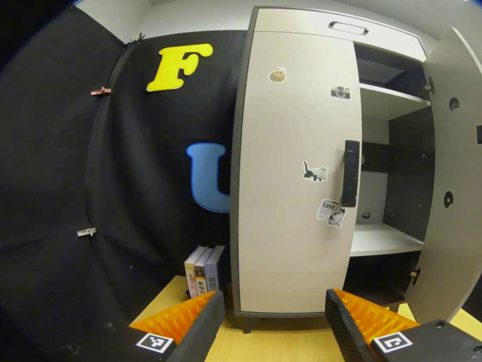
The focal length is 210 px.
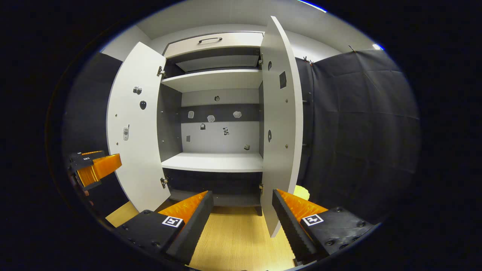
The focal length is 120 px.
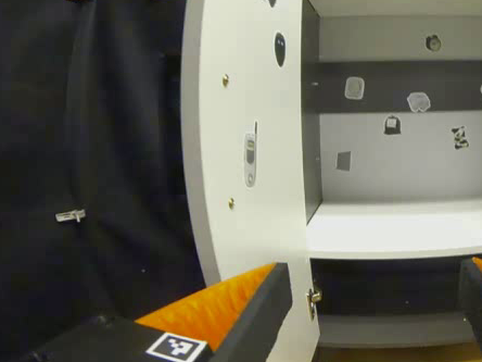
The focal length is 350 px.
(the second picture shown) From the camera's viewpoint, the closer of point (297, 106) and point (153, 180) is point (297, 106).
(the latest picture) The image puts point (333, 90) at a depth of 70.4 cm.
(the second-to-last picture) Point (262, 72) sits 41.3 cm from the camera.
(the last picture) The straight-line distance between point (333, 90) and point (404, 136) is 19.2 cm.
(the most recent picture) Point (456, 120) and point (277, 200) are 50.6 cm apart.
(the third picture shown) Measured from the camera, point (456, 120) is 61.5 cm away.
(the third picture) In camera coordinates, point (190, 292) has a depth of 112.7 cm.
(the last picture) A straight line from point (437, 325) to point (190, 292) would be 78.9 cm long.
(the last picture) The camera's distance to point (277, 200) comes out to 36.6 cm.
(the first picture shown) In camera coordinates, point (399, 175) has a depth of 57.7 cm.
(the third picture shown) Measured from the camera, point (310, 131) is 62.6 cm away.
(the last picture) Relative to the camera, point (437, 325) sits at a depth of 54.6 cm.
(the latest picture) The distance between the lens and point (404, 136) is 66.8 cm.
